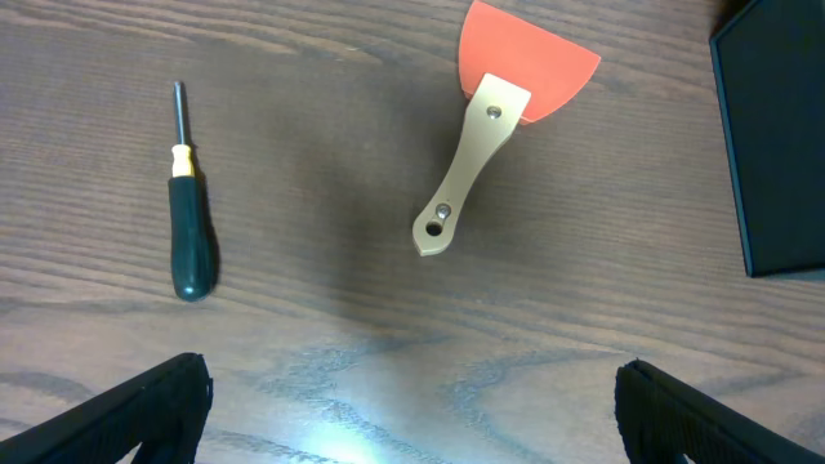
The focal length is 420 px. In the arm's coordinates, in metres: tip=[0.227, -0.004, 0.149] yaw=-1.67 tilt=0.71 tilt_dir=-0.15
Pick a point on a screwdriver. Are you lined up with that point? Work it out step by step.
Screwdriver: at (194, 246)
Spot straight below the gripper: (401, 355)
Gap right in the image ≈ -0.125 m
Gap up in the image ≈ 0.062 m
Image right, in the arm's axes = (cos(yaw), sin(yaw)) = (cos(-1.67), sin(-1.67)) = (-0.099, -0.995)
Image up, in the arm's axes = (-sin(yaw), cos(yaw)) = (0.995, -0.099)
Move = gap right · image right + gap up · image up = -0.125 · (-0.099, -0.995) + 0.062 · (0.995, -0.099) = (0.074, 0.118) m
Goal = tip + move = (0.227, -0.004) + (0.074, 0.118) = (0.301, 0.114) m
Distance to move = √(0.074² + 0.118²) = 0.139 m
Lined up (within 0.02 m)? 0.139 ≥ 0.02, so no
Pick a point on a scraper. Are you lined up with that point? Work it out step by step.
Scraper: at (525, 70)
Spot straight below the gripper: (401, 355)
Gap right in the image ≈ 0.082 m
Gap up in the image ≈ 0.189 m
Image right, in the arm's axes = (cos(yaw), sin(yaw)) = (cos(-1.67), sin(-1.67)) = (-0.099, -0.995)
Image up, in the arm's axes = (-sin(yaw), cos(yaw)) = (0.995, -0.099)
Move = gap right · image right + gap up · image up = 0.082 · (-0.099, -0.995) + 0.189 · (0.995, -0.099) = (0.180, -0.100) m
Goal = tip + move = (0.227, -0.004) + (0.180, -0.100) = (0.407, -0.104) m
Distance to move = √(0.180² + (-0.100)²) = 0.206 m
Lined up (within 0.02 m)? 0.206 ≥ 0.02, so no
